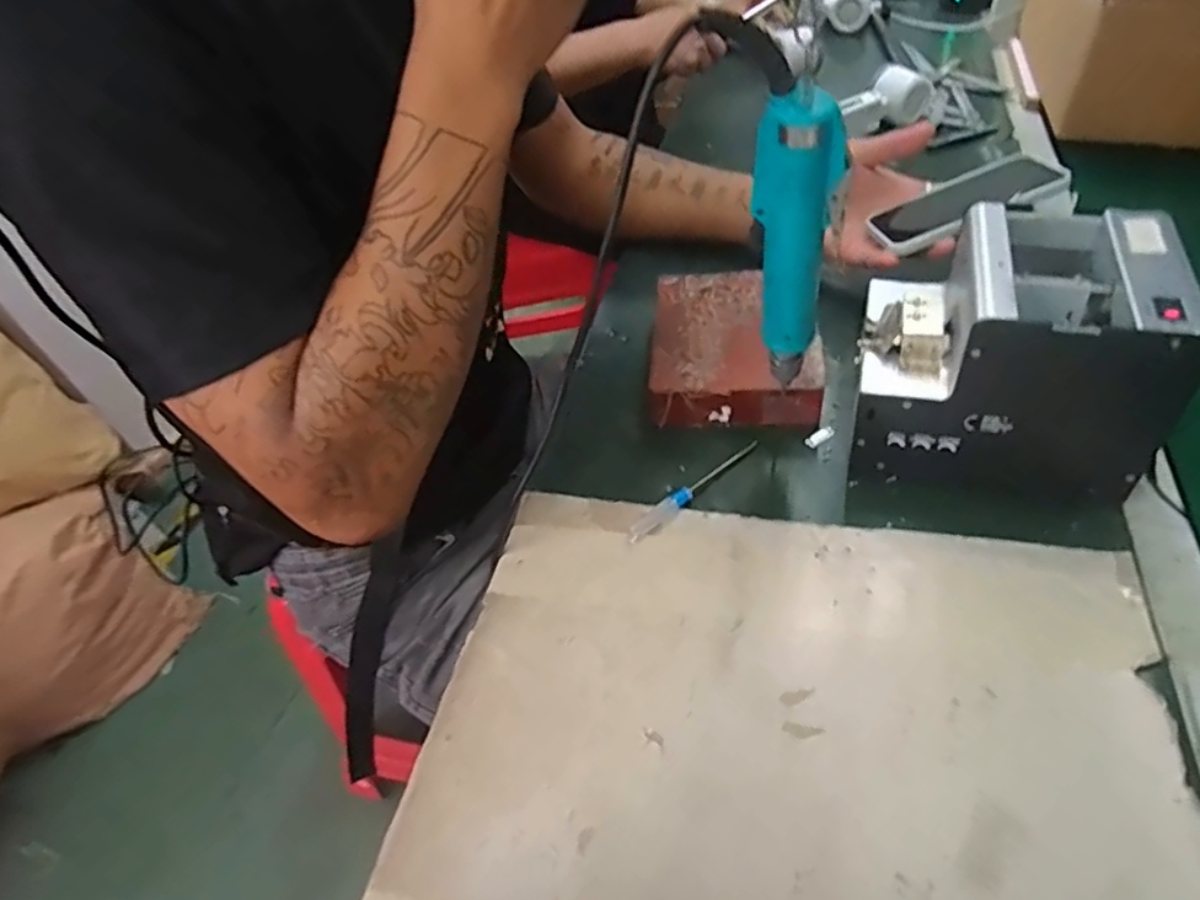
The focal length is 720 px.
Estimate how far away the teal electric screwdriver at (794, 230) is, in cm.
41.5
